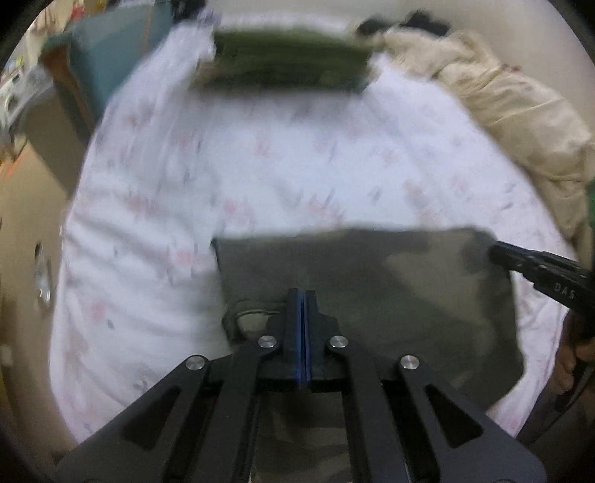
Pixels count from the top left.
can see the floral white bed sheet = Yep
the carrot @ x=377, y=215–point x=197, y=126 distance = Not in the image
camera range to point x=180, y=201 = 21.0 cm
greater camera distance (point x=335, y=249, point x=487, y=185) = Point x=487, y=185
